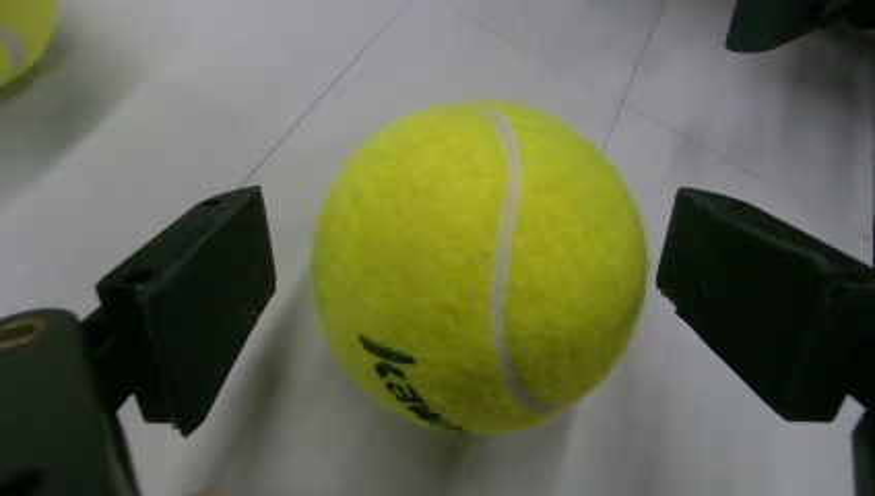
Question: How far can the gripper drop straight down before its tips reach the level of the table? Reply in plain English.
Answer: The drop is 2.5 centimeters.

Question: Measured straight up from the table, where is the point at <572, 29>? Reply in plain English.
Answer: Its height is 0.0 centimeters.

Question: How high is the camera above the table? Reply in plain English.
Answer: It's 11.8 centimeters up.

